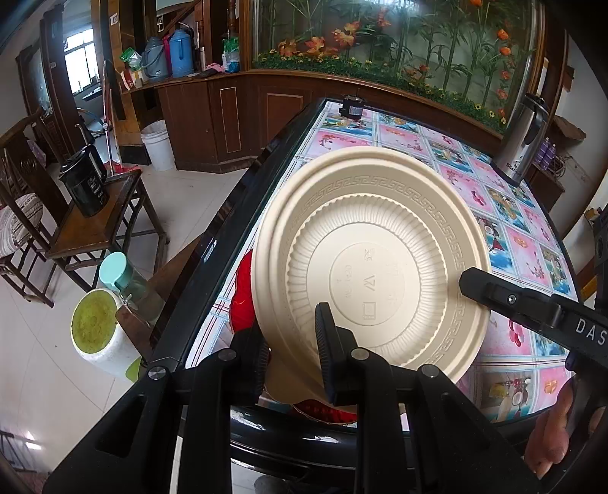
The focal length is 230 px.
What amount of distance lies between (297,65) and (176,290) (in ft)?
4.61

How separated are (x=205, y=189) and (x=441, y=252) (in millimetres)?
1571

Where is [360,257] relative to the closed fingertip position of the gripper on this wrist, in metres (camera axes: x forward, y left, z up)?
(0.019, -0.045, 0.029)

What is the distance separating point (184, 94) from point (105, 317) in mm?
1348

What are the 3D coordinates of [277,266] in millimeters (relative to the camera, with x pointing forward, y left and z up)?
(104, 7, -8)

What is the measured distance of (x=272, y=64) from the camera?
1.09 metres

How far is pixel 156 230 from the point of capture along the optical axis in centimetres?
110.3

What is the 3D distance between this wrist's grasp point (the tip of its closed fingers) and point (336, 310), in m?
0.03

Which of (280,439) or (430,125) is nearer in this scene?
(280,439)

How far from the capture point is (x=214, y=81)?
1090 millimetres

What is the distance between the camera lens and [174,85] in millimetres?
1093

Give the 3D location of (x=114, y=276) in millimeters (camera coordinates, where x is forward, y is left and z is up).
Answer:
(303, 292, -44)

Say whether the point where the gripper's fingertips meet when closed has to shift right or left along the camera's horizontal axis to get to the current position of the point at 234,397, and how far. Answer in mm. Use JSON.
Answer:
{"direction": "left", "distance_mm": 19}

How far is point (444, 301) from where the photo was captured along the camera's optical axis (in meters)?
0.13

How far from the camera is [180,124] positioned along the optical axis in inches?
52.47

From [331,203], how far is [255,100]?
147.2cm

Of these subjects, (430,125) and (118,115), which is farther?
(118,115)

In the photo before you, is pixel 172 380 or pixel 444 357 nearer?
pixel 172 380

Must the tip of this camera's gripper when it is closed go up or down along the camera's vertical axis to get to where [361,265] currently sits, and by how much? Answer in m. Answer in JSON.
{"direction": "up", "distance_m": 0.024}

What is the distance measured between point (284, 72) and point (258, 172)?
44.95 inches

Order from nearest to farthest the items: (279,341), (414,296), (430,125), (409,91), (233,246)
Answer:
(279,341) < (414,296) < (233,246) < (430,125) < (409,91)

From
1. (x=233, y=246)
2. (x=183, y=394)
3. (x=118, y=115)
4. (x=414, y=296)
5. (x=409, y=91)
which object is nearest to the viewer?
(x=183, y=394)

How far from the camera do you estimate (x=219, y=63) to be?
1090 mm

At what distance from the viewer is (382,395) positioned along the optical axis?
0.185 feet

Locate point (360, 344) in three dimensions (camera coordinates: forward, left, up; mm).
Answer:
(133, -42, -59)

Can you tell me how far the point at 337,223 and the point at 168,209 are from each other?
1497mm

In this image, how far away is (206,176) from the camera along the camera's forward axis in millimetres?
1586
